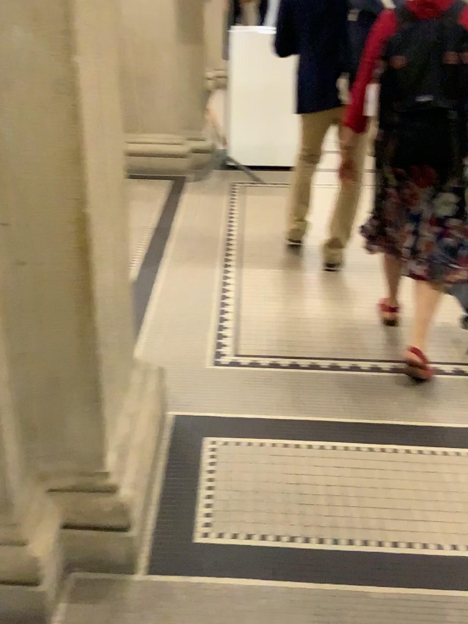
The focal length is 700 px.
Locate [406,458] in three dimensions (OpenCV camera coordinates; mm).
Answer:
(565, 480, 2336)

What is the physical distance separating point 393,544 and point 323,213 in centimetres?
217

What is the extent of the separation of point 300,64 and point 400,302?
4.08 ft

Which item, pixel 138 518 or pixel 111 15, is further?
pixel 138 518

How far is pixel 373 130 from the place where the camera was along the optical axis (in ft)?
8.28

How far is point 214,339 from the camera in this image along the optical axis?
3.02 meters

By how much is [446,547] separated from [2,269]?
4.56ft

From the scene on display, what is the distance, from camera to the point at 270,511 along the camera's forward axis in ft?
6.86

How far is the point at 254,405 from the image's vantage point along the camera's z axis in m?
2.58

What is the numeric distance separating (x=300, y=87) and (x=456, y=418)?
1767 mm

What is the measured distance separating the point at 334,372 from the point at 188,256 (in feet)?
4.46

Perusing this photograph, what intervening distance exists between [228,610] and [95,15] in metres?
1.47

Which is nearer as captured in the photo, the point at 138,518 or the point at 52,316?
the point at 52,316

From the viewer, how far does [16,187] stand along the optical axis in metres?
1.49

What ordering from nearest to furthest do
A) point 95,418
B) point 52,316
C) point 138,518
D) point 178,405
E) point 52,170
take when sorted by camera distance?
point 52,170 → point 52,316 → point 95,418 → point 138,518 → point 178,405

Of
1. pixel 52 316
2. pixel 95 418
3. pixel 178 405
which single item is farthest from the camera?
pixel 178 405

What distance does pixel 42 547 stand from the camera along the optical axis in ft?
5.49

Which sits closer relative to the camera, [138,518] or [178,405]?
[138,518]

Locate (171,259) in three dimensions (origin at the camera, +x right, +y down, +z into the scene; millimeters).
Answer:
(-339, -284, 3816)

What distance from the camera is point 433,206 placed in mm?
2562

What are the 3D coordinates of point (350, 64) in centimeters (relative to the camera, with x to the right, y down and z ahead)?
(52, -110, 315)

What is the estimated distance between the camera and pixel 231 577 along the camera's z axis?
1.87 meters

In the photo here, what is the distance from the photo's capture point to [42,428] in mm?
1780
